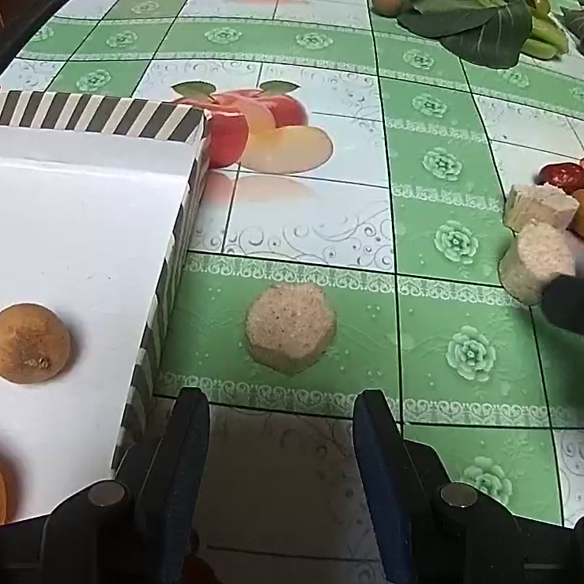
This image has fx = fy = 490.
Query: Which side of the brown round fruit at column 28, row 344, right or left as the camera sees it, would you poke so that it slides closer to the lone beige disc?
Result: Left.
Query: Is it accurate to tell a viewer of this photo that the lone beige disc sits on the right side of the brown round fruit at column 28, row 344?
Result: Yes.
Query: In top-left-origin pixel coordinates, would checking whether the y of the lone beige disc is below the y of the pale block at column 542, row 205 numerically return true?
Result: No.
